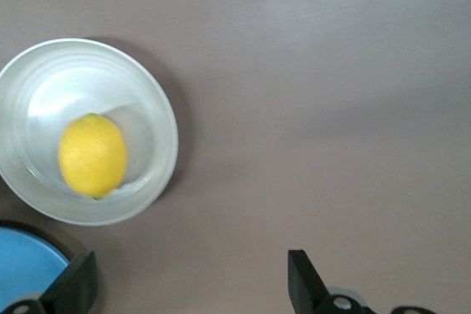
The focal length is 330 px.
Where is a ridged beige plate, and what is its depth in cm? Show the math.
Pixel: (44, 76)
Edge pixels: (10, 61), (151, 202)
Span in the image = √((151 − 10)² + (202 − 61)²) = 199 px
Actual span ≈ 19.3 cm
Depth = focal length × actual span ÷ span in the image = 330 × 19.3 ÷ 199 = 32.0 cm
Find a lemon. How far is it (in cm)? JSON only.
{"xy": [93, 154], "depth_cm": 29.0}
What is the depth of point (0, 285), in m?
0.381
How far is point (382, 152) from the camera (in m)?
0.354
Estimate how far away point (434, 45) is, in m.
0.326
